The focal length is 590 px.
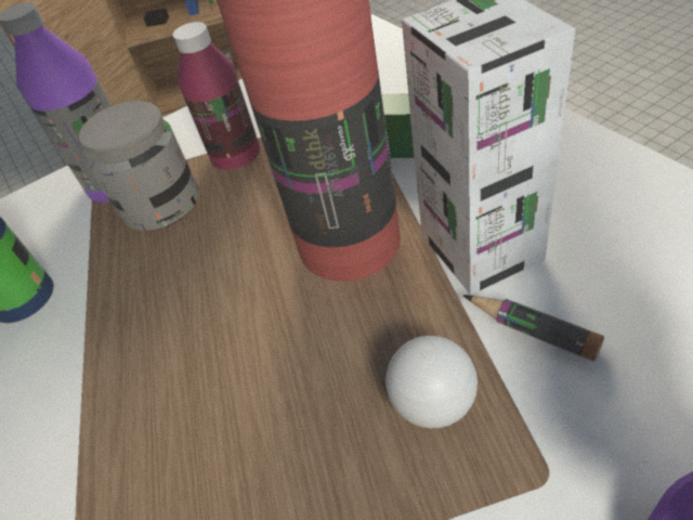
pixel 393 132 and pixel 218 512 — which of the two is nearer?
pixel 218 512

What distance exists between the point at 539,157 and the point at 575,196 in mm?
141

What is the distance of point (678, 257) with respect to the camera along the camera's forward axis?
1.444ft

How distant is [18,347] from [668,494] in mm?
473

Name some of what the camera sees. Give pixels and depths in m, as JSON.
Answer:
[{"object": "bottle", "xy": [214, 99], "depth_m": 0.541}, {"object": "ball", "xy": [431, 381], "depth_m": 0.344}, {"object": "box", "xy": [486, 131], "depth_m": 0.342}]

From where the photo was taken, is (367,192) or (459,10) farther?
(367,192)

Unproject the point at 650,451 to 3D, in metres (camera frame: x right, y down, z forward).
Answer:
(0.180, 0.113, 0.350)

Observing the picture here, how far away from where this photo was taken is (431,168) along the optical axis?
1.353 ft

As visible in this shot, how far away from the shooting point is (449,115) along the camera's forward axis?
35.0 cm

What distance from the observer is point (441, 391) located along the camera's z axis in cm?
34.3

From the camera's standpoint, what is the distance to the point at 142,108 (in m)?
0.519

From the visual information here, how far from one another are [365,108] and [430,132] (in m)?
0.047

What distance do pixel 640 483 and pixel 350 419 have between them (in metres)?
0.176

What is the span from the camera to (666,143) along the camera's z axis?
180.6 centimetres

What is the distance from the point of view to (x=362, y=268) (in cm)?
46.7

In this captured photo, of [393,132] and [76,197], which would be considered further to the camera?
[76,197]

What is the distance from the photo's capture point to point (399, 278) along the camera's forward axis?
469 mm

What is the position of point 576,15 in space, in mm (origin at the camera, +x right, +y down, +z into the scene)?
(929, -986, 2388)
